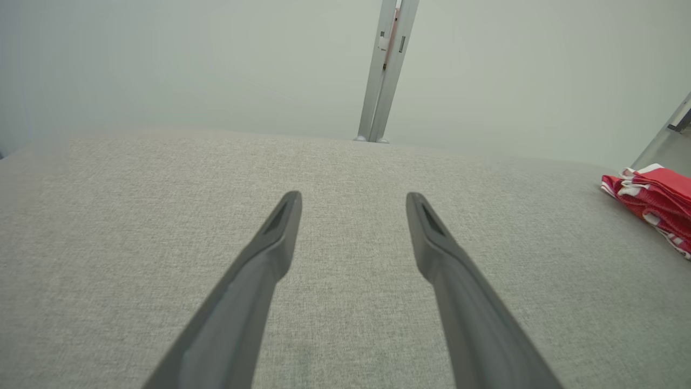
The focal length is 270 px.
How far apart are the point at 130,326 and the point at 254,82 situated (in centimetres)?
58.8

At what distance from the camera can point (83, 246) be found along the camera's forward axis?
0.20m

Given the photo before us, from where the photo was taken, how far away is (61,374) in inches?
5.22

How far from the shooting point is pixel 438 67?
657 mm

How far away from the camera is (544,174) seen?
42.6 cm

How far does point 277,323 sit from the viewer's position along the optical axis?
17.3 cm

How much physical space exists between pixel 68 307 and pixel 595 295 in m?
0.42

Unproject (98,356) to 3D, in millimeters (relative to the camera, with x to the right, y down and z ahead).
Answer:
(-143, 100, 143)

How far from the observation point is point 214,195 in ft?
0.85

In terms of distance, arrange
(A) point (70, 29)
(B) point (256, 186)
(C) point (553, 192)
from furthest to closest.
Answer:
1. (A) point (70, 29)
2. (C) point (553, 192)
3. (B) point (256, 186)

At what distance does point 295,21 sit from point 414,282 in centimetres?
58.5

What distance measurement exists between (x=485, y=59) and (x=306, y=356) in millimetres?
753

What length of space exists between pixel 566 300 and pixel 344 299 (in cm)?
19.6

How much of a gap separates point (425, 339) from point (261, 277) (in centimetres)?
15.7

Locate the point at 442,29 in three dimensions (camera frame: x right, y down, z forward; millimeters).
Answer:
(227, -363, 607)

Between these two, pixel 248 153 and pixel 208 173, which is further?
pixel 248 153

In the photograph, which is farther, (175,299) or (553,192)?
(553,192)

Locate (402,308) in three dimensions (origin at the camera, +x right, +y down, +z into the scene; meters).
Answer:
(0.043, 0.092, 0.194)

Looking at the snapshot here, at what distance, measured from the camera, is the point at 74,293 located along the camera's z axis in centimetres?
16.7

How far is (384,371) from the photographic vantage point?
16.1 centimetres

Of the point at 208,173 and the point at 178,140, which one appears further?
the point at 178,140

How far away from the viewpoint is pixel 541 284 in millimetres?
231

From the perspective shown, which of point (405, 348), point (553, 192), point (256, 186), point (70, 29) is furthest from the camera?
point (70, 29)
